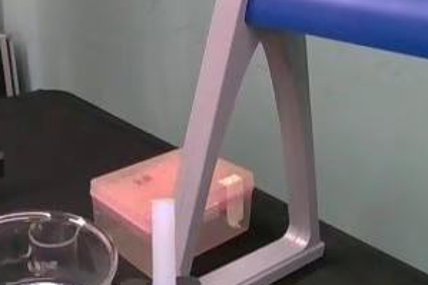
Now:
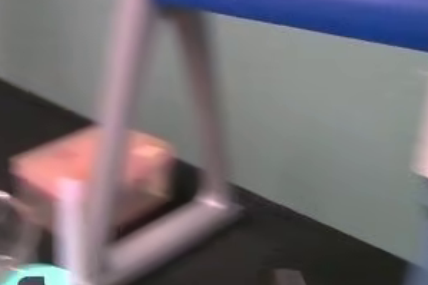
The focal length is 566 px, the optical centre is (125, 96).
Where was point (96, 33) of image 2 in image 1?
[170, 52]
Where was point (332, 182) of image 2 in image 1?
[421, 220]
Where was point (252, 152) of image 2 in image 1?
[332, 182]
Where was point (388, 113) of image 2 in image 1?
out of view
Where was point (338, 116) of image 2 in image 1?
out of view
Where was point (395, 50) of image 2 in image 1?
out of view
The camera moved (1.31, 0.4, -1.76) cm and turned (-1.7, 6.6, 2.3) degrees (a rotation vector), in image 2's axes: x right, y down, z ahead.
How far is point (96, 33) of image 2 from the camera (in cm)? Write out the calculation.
Same point in image 1: (170, 52)
Lens distortion: small
Corrected for the turn = (170, 52) rotated by (1.7, -6.6, -2.3) degrees = (103, 35)
Shift in x = 103 − 96 = 7 px, too small to triangulate
Depth by eye ≈ 109.9 cm
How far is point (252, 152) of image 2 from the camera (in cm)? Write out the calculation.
Same point in image 1: (332, 182)
Lens distortion: small
Corrected for the turn = (332, 182) rotated by (1.7, -6.6, -2.3) degrees = (263, 155)
Shift in x = 263 − 252 = 11 px
Pixels from centre = 263 − 125 = 138 px
Depth = (focal length × move right − pixels from centre × move ahead) ÷ shift = (566 × 1.31 − 138 × (-1.76)) ÷ 11 = (741.46 − (-242.88)) ÷ 11 = 984.34 ÷ 11 = 89.5 cm
